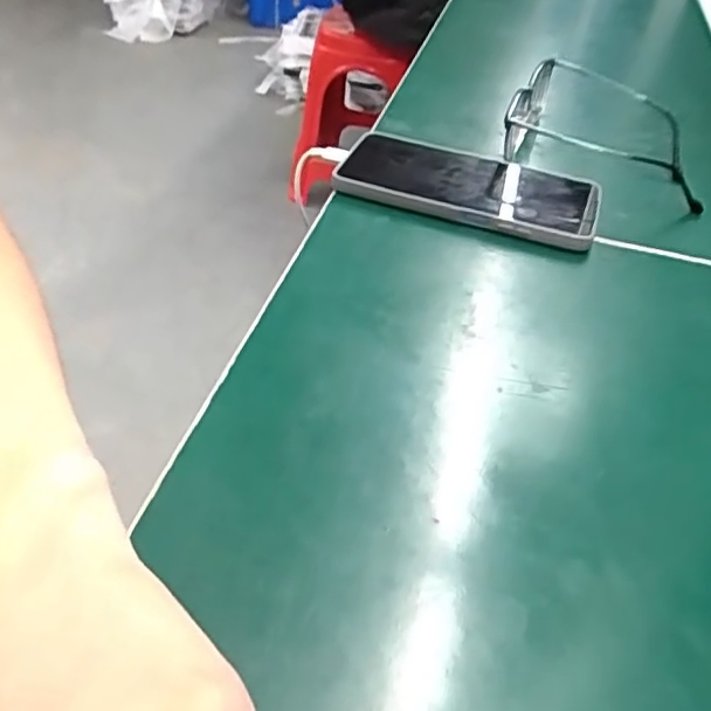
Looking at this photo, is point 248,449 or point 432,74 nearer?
point 248,449

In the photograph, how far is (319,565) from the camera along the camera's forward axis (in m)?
0.24

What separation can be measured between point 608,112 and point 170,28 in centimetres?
233.7

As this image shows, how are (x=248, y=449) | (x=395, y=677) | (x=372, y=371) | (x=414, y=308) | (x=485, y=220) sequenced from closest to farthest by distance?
(x=395, y=677), (x=248, y=449), (x=372, y=371), (x=414, y=308), (x=485, y=220)

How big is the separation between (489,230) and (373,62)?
47.74 inches

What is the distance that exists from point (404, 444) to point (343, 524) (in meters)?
0.05

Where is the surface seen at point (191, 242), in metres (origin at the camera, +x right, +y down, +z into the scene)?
(-0.378, -0.259, 1.535)

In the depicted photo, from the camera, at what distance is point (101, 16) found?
252.7cm

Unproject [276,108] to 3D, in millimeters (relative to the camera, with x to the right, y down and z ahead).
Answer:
(-251, -787, 2125)

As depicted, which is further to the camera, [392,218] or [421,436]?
[392,218]

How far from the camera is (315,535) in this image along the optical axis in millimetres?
250

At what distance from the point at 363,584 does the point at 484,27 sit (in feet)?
2.23

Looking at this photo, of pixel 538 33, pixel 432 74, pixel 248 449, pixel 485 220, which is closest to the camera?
pixel 248 449

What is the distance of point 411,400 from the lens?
0.30 meters

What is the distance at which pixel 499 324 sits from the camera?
13.56 inches

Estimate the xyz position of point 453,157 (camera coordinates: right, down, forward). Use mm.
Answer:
(68, -138, 465)

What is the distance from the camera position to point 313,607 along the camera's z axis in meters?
0.23

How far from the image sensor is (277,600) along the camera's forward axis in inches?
9.04

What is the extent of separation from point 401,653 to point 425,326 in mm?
167

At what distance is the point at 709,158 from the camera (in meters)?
0.53

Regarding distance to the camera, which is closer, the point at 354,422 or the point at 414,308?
the point at 354,422

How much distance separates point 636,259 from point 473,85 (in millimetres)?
253

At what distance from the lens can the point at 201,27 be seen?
2495 mm
